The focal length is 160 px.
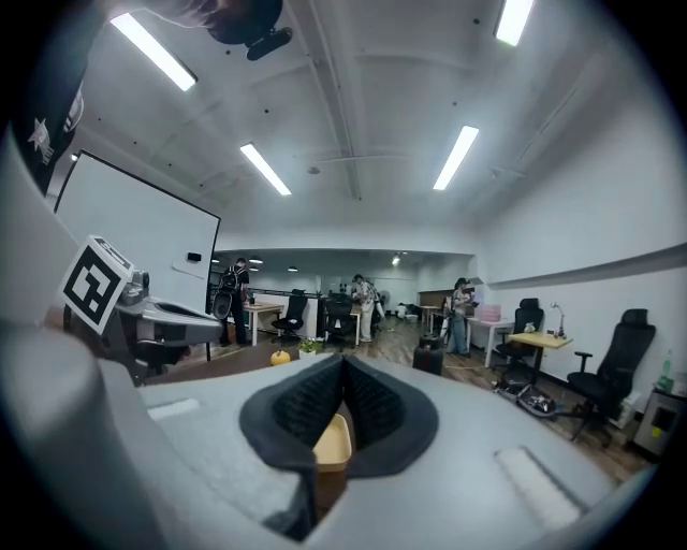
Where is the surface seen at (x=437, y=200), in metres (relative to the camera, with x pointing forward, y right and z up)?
(3.269, 2.129, 1.766)

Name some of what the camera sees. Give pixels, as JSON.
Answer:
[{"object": "yellow container", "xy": [332, 440]}]

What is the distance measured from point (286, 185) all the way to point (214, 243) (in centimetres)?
175.1

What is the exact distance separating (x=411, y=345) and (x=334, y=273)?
132.82 inches

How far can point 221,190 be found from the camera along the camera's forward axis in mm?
3530

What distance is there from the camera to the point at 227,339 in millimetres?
2474

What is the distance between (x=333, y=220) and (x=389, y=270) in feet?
9.728

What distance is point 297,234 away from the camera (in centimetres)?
381.5

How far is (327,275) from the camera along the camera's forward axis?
18.496 ft

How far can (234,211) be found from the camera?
13.710 feet

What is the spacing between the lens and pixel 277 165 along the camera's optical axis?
2.797 metres

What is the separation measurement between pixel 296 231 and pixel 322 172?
152.6cm

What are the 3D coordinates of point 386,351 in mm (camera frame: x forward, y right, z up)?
(3089, 841, -1560)

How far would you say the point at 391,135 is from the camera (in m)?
1.938

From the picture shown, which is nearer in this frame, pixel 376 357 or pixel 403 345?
pixel 376 357

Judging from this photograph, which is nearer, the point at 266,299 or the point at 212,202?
the point at 266,299

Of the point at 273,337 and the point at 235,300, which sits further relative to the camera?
the point at 273,337

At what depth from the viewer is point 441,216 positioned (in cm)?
328.0
